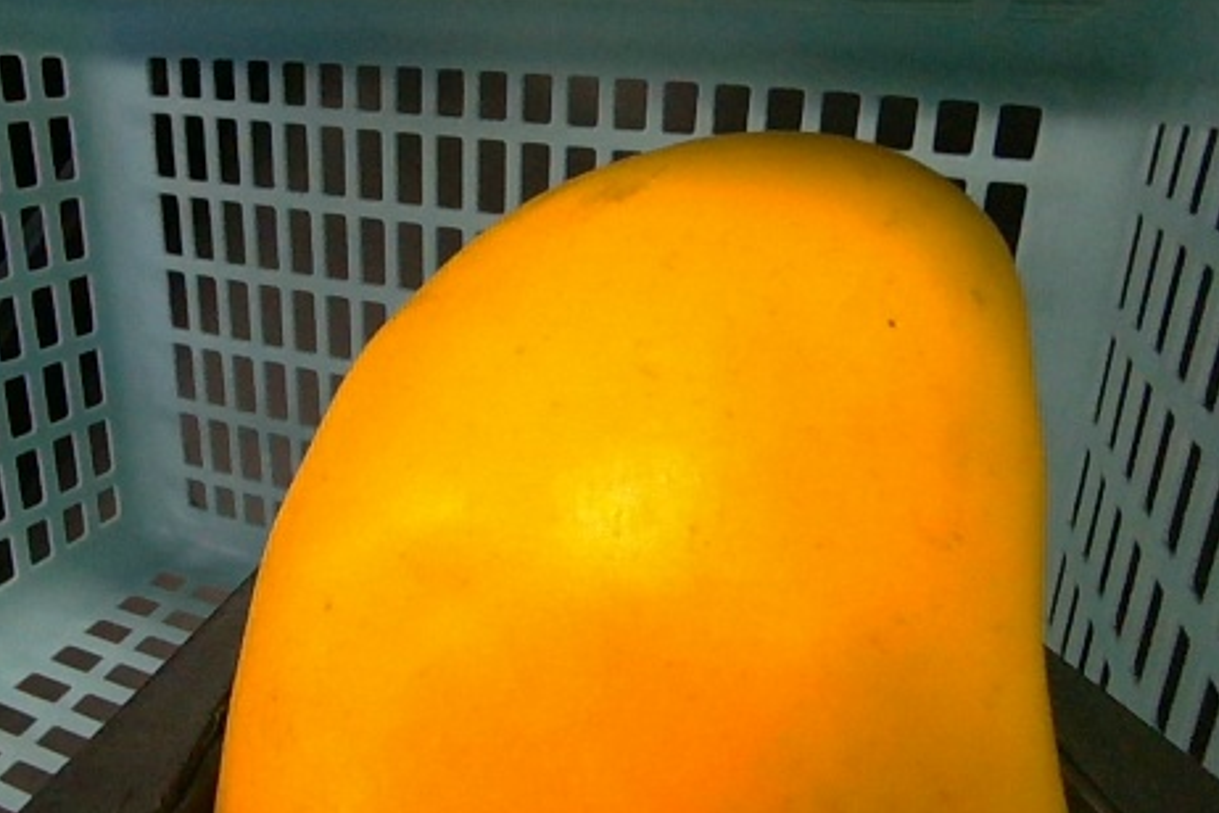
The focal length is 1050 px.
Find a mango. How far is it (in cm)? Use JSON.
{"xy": [645, 658], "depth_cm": 6.2}
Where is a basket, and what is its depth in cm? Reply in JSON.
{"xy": [80, 77], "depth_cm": 33.3}
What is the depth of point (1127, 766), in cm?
6.9
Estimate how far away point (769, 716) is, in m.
0.061
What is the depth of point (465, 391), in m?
0.069
